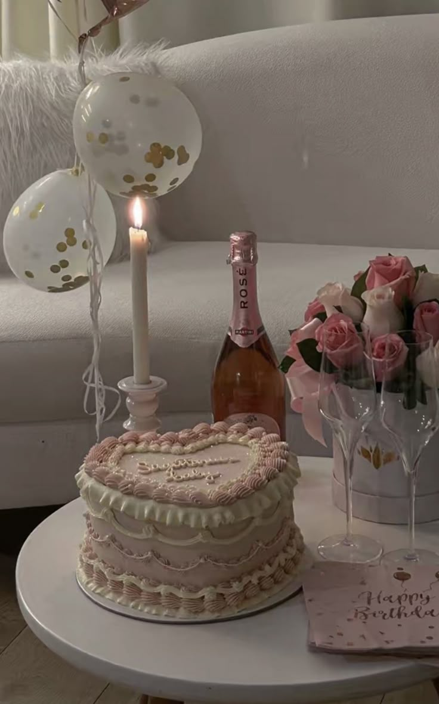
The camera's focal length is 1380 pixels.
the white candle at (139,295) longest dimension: 0.22 meters
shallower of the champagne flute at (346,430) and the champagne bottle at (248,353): The champagne flute
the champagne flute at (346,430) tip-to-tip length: 0.23 meters
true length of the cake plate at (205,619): 0.21 meters
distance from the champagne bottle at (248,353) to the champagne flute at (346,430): 0.30 meters
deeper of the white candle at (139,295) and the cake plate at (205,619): The white candle
